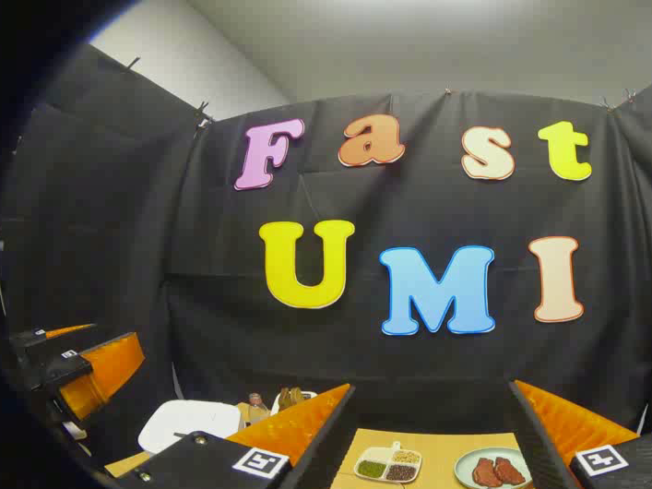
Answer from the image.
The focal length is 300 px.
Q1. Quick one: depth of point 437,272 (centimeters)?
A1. 85.6 centimeters, roughly.

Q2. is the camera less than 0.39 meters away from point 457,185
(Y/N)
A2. N

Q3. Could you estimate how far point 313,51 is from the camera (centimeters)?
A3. Roughly 206.3 centimeters from the viewpoint.

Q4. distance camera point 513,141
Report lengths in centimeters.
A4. Close to 88.1 centimeters.

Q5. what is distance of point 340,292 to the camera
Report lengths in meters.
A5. About 0.938 meters.

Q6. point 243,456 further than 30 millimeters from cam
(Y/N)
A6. Y

